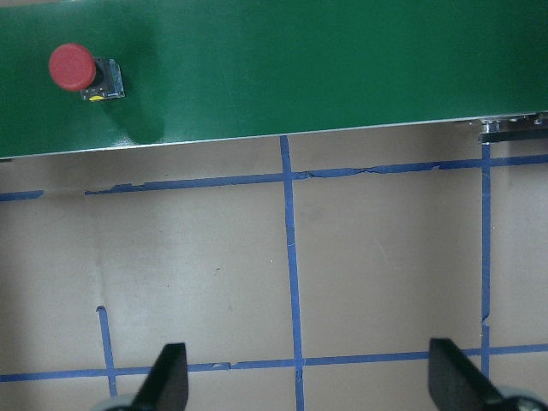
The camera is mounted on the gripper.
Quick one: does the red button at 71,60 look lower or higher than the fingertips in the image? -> higher
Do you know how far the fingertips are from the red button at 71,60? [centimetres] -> 32.1
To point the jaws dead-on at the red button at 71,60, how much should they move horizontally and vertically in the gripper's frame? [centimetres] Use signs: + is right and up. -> -19.0, 16.2
